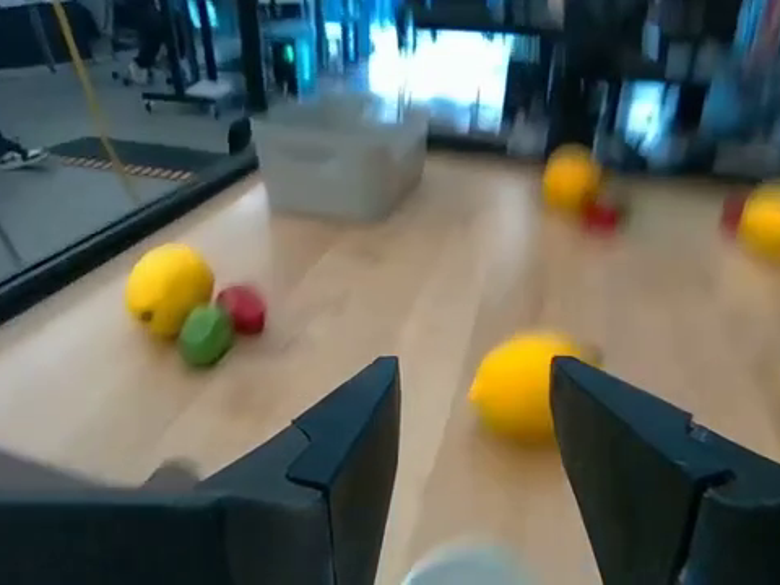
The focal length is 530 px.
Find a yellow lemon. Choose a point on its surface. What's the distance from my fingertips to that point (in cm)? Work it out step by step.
Where the fingertips would meet: at (477, 390), depth ≈ 11.0 cm
Yellow lemon: at (169, 286), depth ≈ 32.2 cm
Forward = object depth - fingertip depth = 32.2 - 11.0 = 21.2 cm
Right of the fingertips ≈ -16.9 cm
Down from the fingertips ≈ -2.6 cm
Total distance = √(forward² + right² + down²) = √(21.2² + (-16.9)² + (-2.6)²) = 27.2 cm
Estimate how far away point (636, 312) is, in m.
0.400
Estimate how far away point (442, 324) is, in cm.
37.3
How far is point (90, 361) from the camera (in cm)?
31.8
